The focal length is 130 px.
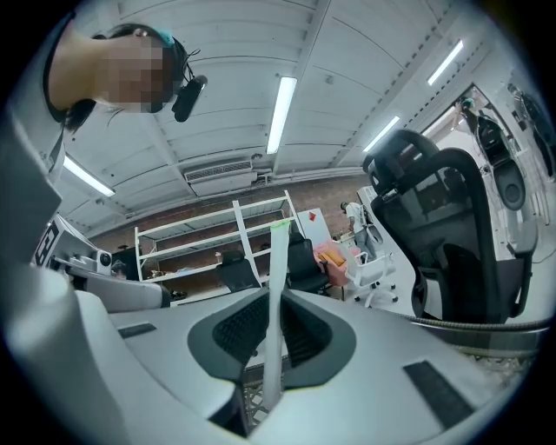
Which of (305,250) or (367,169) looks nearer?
(367,169)

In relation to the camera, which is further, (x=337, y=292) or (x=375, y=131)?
(x=375, y=131)

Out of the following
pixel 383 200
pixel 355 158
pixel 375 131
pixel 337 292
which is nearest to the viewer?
pixel 383 200

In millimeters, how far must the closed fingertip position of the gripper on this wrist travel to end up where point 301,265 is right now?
1776

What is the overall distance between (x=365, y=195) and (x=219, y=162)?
3.556 m

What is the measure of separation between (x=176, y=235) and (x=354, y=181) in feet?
15.489

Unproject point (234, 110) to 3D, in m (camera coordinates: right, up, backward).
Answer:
(-0.578, 1.416, -1.357)

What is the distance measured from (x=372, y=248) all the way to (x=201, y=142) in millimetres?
3264

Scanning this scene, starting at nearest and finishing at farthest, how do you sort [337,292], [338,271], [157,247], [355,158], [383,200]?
[383,200] → [338,271] → [337,292] → [157,247] → [355,158]

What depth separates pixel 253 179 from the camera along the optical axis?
2.493m

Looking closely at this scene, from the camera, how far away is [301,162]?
2.940 m

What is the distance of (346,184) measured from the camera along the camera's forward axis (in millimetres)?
3429

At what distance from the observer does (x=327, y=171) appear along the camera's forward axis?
2.965 metres

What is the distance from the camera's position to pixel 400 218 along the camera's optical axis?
1.259 feet

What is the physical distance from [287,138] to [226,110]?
1174 mm

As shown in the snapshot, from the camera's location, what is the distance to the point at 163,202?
244.6 cm

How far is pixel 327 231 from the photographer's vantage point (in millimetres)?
2241

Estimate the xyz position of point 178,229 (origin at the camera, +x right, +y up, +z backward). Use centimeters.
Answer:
(-172.2, -14.8, -193.3)

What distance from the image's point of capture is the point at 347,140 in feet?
8.380

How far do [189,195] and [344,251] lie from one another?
289.8 cm

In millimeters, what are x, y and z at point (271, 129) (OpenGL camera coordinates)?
(-95, 1165, -1495)

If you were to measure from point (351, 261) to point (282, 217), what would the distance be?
1761 millimetres

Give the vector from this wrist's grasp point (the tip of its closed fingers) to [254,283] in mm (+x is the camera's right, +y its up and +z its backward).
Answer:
(-288, -731, -1411)

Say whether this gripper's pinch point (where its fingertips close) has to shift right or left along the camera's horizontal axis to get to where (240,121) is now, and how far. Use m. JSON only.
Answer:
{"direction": "left", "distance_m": 0.531}

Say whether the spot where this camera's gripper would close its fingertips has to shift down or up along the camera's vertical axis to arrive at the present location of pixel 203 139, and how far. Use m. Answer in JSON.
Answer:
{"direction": "up", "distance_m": 1.236}

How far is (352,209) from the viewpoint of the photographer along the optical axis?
2.147m

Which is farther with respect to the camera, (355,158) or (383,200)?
(355,158)
